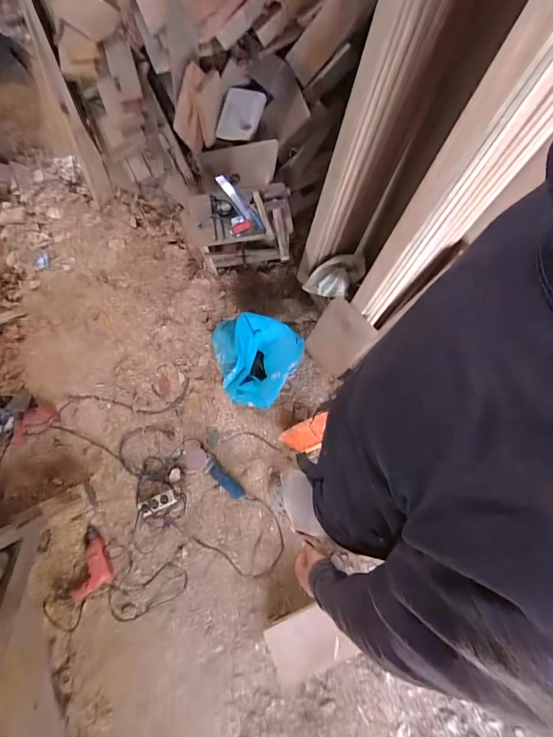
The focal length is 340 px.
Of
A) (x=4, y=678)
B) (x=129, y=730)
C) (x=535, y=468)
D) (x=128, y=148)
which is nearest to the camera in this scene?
(x=535, y=468)

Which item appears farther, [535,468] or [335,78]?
[335,78]

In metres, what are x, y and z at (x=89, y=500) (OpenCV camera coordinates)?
(-0.812, 0.576, 1.467)

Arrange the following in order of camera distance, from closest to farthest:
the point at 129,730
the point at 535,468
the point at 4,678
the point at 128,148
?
the point at 535,468, the point at 4,678, the point at 129,730, the point at 128,148

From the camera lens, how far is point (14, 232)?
77.00 inches

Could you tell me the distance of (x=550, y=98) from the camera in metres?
0.611

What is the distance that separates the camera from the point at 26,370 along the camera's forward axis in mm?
1674

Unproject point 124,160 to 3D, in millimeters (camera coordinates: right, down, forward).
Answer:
(-802, -1101, 1785)

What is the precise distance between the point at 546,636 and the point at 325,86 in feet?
5.858

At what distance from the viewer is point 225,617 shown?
1422 mm

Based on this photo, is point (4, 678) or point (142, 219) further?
point (142, 219)

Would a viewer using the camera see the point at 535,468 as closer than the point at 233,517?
Yes

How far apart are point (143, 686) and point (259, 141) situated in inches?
93.48

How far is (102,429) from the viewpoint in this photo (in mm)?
1610

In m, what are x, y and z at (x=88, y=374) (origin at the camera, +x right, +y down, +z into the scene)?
(-0.938, 0.028, 1.681)

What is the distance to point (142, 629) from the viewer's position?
4.624 ft

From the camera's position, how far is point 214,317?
5.641ft

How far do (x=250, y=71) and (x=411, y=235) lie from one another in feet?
4.107

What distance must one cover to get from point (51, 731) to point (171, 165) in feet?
8.387

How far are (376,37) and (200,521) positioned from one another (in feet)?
5.636

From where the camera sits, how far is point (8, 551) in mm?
1231

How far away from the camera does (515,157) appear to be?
737mm

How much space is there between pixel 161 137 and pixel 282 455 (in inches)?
63.96
